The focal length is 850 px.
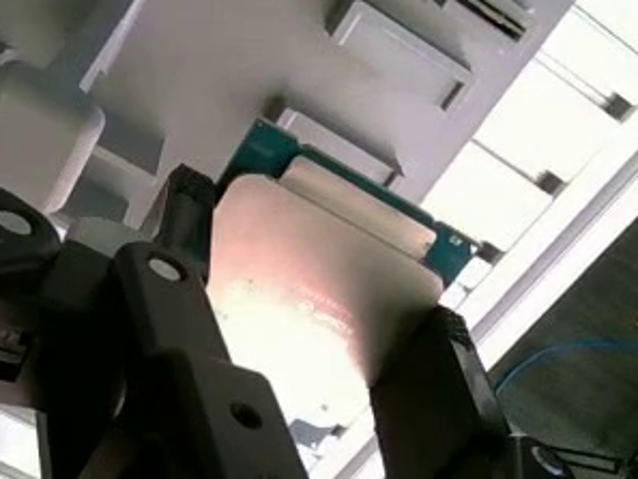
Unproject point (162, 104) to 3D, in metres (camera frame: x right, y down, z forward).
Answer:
(-0.064, -0.055, 0.348)

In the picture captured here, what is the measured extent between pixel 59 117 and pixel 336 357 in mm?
99

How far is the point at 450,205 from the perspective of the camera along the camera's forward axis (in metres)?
0.39

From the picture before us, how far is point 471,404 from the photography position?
13.2 cm

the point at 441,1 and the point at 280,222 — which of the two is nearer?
the point at 280,222

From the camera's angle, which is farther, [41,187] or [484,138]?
[484,138]

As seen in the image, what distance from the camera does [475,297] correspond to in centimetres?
40.8

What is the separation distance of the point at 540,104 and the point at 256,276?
0.25 meters

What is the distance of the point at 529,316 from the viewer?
414 millimetres

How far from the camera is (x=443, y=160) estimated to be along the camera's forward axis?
368 mm

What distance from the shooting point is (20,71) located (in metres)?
0.21

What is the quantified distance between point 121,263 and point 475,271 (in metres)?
0.31

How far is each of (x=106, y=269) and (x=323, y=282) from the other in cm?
4.8

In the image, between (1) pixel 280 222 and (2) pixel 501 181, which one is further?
(2) pixel 501 181

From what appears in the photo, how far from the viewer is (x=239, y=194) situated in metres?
0.14

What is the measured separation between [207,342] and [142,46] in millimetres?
260

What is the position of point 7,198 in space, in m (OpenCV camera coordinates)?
(-0.041, -0.006, 0.111)

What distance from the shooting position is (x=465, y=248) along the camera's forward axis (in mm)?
156

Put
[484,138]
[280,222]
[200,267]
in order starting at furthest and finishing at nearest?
[484,138], [280,222], [200,267]

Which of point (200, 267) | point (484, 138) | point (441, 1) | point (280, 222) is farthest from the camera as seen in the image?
point (484, 138)

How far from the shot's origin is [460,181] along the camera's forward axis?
15.02 inches

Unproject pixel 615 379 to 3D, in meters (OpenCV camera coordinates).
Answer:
(0.495, 0.236, 1.465)

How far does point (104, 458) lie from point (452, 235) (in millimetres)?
82
